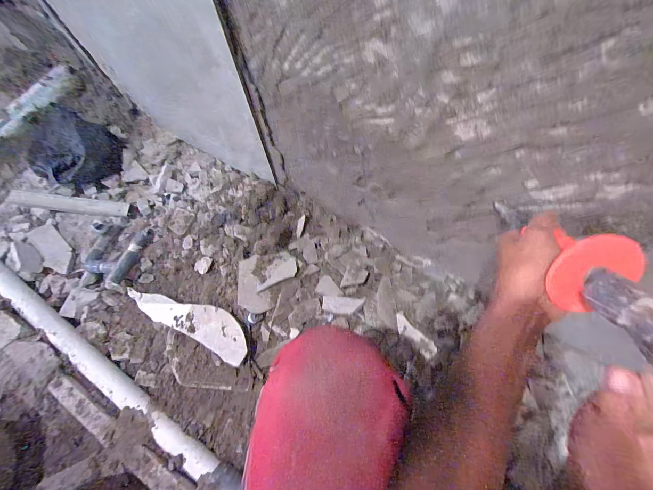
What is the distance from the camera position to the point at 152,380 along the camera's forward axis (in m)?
0.652

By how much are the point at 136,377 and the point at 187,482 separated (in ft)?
0.790

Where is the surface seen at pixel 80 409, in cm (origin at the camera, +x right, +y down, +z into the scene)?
(-51.3, 34.2, 61.8)

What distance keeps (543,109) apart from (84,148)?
43.72 inches

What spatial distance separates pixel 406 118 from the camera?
0.392 metres

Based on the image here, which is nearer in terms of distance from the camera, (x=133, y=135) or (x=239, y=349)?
(x=239, y=349)

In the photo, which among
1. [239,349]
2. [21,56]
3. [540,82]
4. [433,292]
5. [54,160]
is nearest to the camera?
[540,82]

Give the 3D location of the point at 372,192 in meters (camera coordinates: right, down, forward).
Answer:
(0.090, -0.102, 0.577)

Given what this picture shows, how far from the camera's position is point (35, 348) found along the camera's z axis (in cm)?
72.0

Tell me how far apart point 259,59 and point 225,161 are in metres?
0.471

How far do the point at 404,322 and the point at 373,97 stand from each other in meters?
0.440

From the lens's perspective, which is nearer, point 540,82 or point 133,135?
point 540,82

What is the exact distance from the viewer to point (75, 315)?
749 millimetres

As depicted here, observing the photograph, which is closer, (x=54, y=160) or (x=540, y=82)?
(x=540, y=82)

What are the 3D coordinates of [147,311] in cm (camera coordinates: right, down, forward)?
(-42.3, 15.8, 70.0)

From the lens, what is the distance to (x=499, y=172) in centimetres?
38.1

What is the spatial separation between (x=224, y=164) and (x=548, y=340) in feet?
3.053

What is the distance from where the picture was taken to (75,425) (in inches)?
24.62

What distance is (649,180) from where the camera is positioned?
0.290 m

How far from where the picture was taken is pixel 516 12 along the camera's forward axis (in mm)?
243

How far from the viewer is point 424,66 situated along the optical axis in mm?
322

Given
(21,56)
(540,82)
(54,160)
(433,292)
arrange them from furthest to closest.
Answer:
1. (21,56)
2. (54,160)
3. (433,292)
4. (540,82)

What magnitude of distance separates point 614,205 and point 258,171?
71.8 centimetres
